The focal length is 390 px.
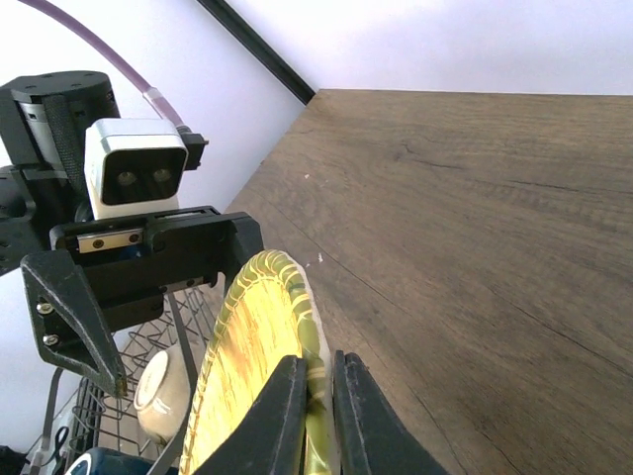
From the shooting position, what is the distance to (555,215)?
26.1 cm

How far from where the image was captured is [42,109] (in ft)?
0.763

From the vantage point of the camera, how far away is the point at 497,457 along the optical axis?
0.686 feet

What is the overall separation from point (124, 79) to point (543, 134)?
67.8cm

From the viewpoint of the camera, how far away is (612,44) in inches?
9.84

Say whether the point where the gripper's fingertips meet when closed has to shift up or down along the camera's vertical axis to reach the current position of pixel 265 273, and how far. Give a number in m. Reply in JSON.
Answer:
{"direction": "up", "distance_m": 0.019}

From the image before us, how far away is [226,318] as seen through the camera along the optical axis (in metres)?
0.205

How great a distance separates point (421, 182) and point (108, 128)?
0.284 m

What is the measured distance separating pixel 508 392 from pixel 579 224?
0.117m

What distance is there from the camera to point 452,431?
233mm

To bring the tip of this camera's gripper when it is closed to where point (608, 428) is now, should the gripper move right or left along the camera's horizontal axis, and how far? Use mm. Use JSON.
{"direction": "right", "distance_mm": 139}

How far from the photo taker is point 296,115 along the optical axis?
0.827 meters

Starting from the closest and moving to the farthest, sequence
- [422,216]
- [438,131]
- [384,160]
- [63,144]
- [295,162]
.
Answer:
[63,144] < [422,216] < [438,131] < [384,160] < [295,162]

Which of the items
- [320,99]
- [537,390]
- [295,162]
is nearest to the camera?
[537,390]

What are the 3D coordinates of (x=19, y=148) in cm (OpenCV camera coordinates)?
(-19.4, -5.8, 25.1)

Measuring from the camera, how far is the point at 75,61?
65.1 centimetres

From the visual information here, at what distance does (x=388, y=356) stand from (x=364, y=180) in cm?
22.9

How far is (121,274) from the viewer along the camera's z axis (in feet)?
0.752

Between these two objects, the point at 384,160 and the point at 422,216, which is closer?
the point at 422,216

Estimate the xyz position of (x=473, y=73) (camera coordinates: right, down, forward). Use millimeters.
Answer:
(157, -161, 378)

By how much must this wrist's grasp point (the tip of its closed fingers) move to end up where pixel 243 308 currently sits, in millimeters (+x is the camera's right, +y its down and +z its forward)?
(-36, 0, 92)

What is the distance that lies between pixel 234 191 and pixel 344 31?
1.438ft

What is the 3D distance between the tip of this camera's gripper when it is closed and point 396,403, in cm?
20.2

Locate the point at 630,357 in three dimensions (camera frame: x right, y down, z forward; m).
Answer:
(0.158, 0.060, 0.192)

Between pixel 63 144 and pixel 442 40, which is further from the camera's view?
pixel 442 40

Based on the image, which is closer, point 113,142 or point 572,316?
point 113,142

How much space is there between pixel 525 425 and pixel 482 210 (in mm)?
161
